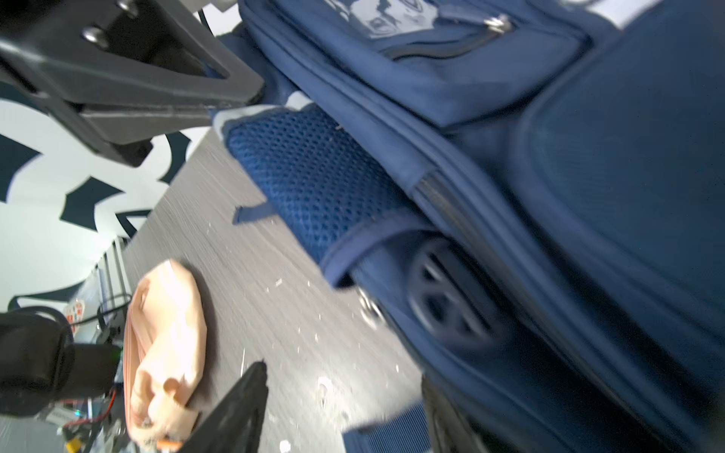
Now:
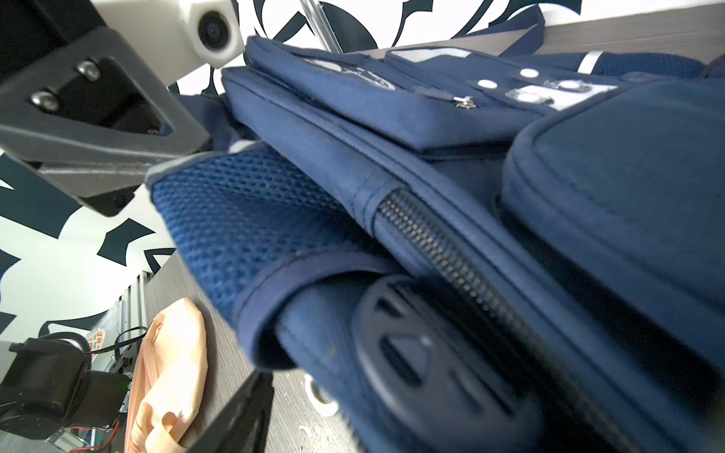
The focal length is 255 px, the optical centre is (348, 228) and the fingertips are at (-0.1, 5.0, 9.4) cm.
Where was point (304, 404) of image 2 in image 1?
[321, 357]
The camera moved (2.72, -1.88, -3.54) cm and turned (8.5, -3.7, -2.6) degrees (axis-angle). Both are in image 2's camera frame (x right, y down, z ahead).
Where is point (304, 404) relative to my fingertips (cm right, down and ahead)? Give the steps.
In image 1: (321, 357)
Lens distortion: small
With the camera's turn undone = (321, 357) rotated by (-8.5, 3.7, 2.6) degrees = (329, 407)
Shift in x = 329 − 304 = 25 px
Pixels from centre = 329 − 348 = -19 px
Depth = (focal length × move right − pixels from centre × move ahead) ÷ shift = (255 × 2.72 − (-19) × (-3.54)) ÷ 25 = (693.6 − 67.26) ÷ 25 = 626.34 ÷ 25 = 25.1 cm
Right of the camera ≈ -4.3 cm
Down from the camera ≈ 16.2 cm
Offset = (right, down, depth) − fingertips = (-4.3, 16.2, 25.1) − (-0.1, 5.0, 9.4) = (-4.2, 11.2, 15.7) cm
Would the fingertips close on that exact spot? no
